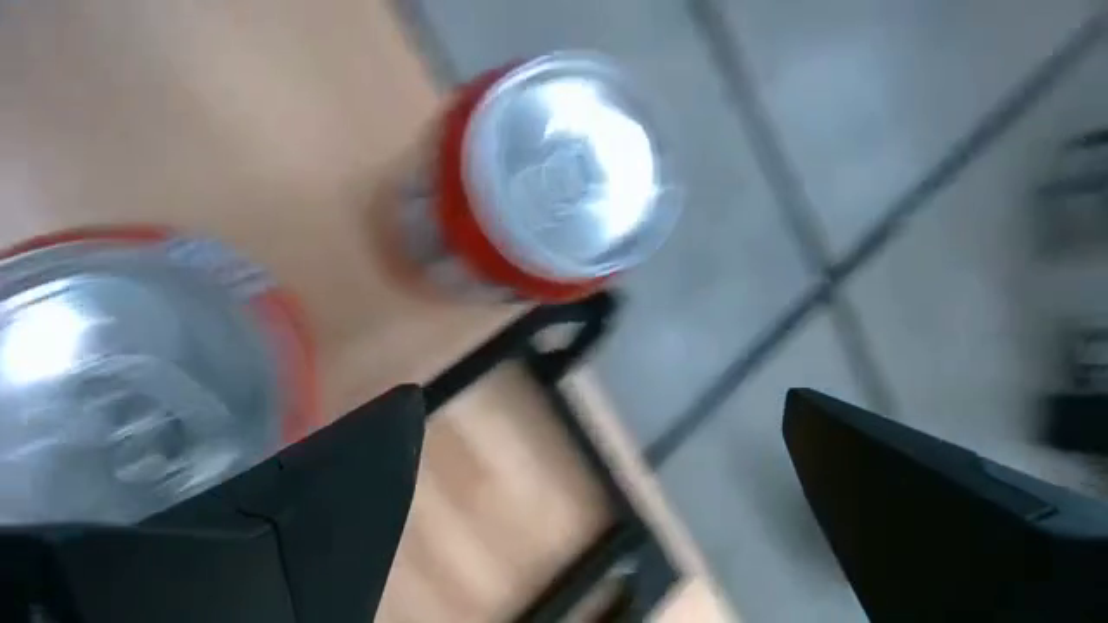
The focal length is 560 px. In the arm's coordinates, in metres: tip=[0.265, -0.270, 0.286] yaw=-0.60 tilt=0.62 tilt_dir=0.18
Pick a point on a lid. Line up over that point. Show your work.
Lid: pixel (572, 189)
Going straight down, the gripper lands at: (449, 375)
Gap right in the picture ≈ 0.004 m
Gap up in the picture ≈ 0.050 m
Picture right, in the arm's axes = (cos(yaw), sin(yaw)) = (cos(-0.60), sin(-0.60)) = (0.825, -0.565)
Picture up, in the arm's axes = (-sin(yaw), cos(yaw)) = (0.565, 0.825)
Move = gap right · picture right + gap up · picture up = 0.004 · (0.825, -0.565) + 0.050 · (0.565, 0.825) = (0.032, 0.039) m
Target = tip + move = (0.265, -0.270) + (0.032, 0.039) = (0.297, -0.231) m
Distance to move = √(0.032² + 0.039²) = 0.050 m
Lined up to begin with (within 0.02 m)? 0.050 ≥ 0.02, so no
